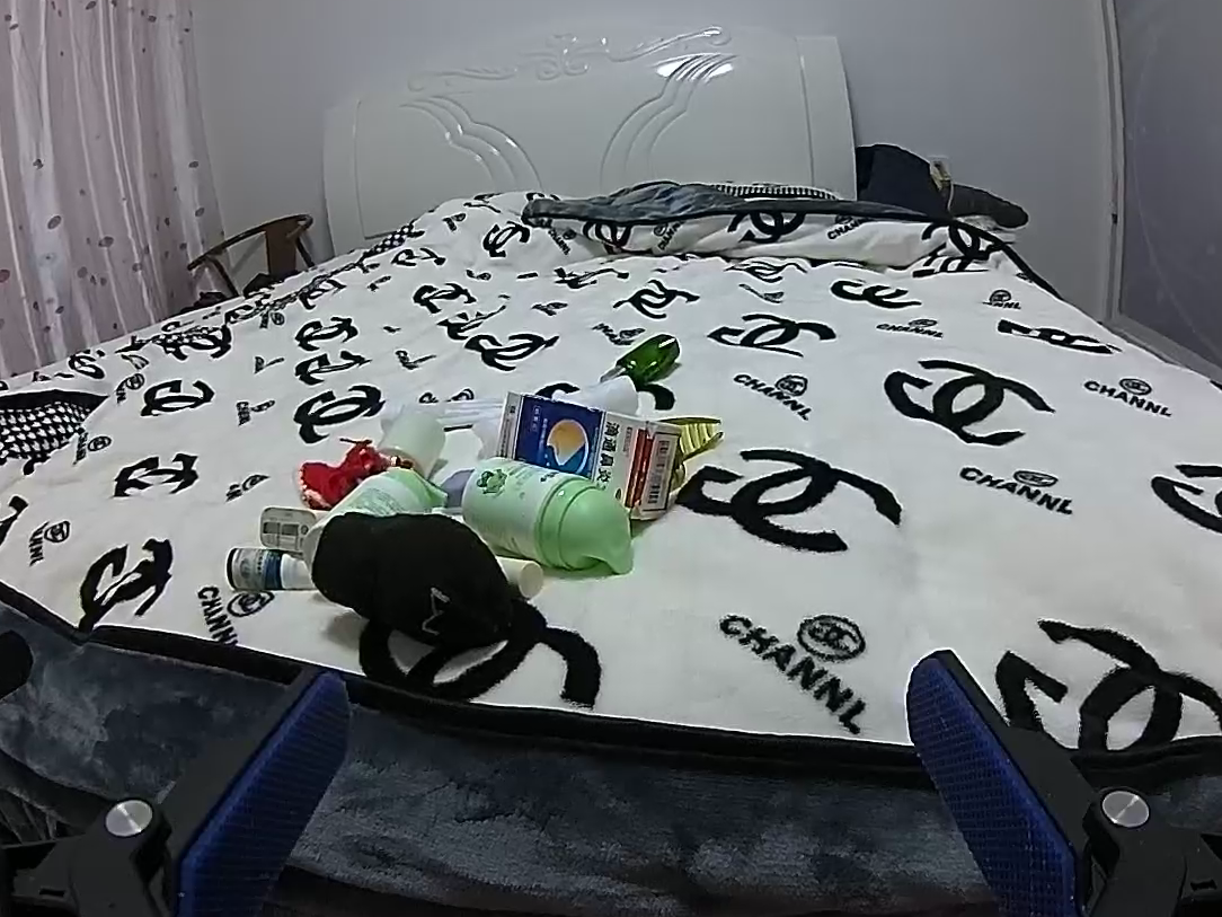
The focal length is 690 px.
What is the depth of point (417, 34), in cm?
198.8
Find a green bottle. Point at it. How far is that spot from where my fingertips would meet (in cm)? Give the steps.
Where the fingertips would meet: at (634, 668), depth ≈ 12.9 cm
Green bottle: at (563, 521), depth ≈ 33.1 cm
Forward = object depth - fingertip depth = 33.1 - 12.9 = 20.2 cm
Right of the fingertips ≈ -3.2 cm
Down from the fingertips ≈ -1.5 cm
Straight-line distance = √(forward² + right² + down²) = √(20.2² + (-3.2)² + (-1.5)²) = 20.5 cm
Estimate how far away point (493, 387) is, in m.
0.586
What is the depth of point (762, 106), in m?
1.928
